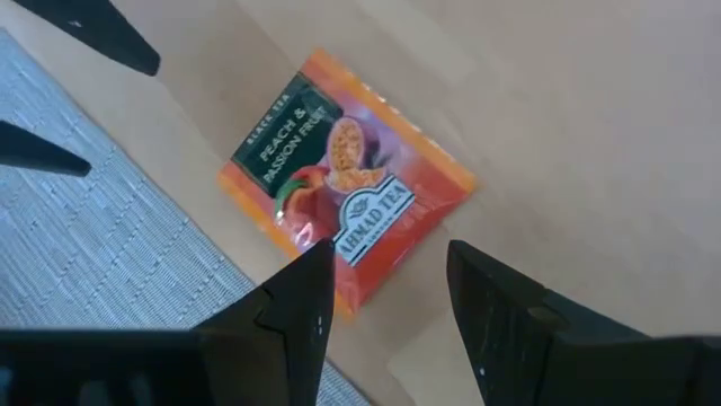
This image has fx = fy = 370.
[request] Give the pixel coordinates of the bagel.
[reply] I don't see a bagel.
